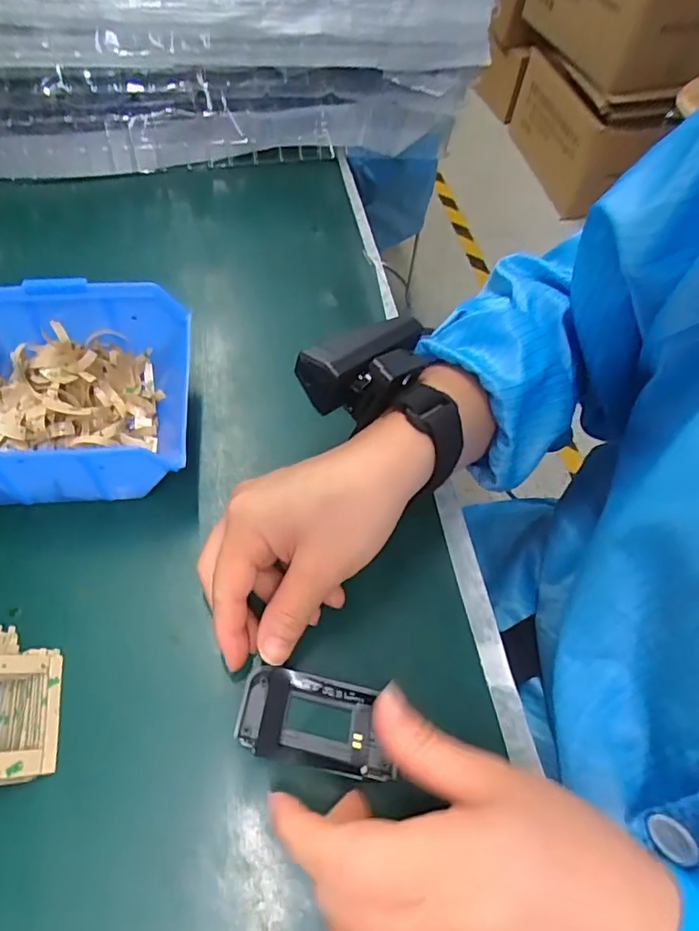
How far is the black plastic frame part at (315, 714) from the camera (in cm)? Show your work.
Opposite edges: (234, 732), (395, 771)
Physical size: about 8.0 cm
Size in the image = sqrt((395 - 234)^2 + (771 - 732)^2) = 166 px
Focal length: about 520 px
Distance from the camera = focal length * physical size / size in the image = 520 * 8.0 / 166 = 25.1 cm
